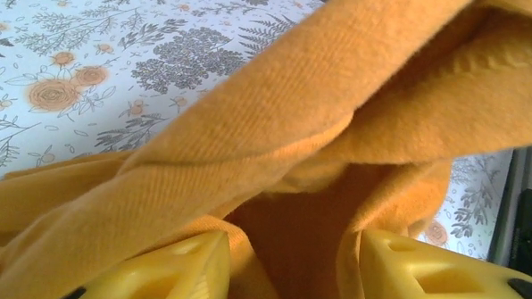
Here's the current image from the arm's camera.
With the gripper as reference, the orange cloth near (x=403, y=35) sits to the right.
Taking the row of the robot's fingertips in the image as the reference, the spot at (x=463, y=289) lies below it.
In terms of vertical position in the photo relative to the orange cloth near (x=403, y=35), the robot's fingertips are further down.
